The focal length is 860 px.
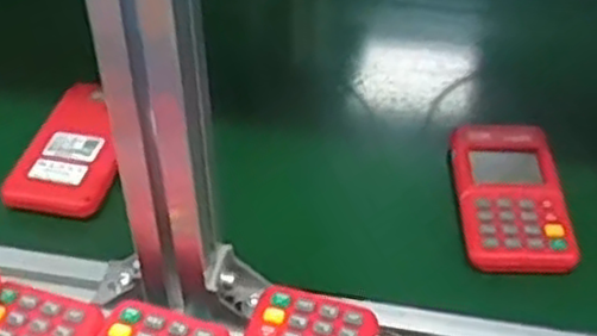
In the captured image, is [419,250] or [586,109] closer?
[586,109]

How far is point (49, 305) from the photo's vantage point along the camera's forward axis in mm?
469

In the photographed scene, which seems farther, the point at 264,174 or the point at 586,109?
the point at 264,174

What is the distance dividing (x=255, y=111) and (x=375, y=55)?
6.54 inches

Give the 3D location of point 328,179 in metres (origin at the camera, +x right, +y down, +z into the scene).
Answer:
(0.037, 0.014, 1.063)

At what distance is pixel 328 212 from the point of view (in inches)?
42.74

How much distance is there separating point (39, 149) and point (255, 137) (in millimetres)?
455

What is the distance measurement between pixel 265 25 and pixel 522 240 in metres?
0.471

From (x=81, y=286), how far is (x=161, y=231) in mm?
109

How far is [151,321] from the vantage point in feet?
1.525

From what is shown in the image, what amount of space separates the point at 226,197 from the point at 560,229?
59.5 centimetres

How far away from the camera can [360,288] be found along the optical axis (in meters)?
1.128

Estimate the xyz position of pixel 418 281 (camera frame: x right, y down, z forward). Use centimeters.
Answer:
(15.1, 14.3, 109.8)

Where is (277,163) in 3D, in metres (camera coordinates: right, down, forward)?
(-0.026, -0.005, 1.064)

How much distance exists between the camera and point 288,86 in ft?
3.274

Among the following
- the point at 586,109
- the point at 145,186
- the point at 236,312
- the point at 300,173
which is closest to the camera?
the point at 145,186

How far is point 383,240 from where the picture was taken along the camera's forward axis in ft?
3.579

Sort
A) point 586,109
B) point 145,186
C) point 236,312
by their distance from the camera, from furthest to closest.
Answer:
point 586,109
point 236,312
point 145,186

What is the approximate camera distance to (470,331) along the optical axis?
1.749 ft

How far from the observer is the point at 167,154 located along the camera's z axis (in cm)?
42.4

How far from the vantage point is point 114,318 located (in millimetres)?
467

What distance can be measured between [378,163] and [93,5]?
697mm
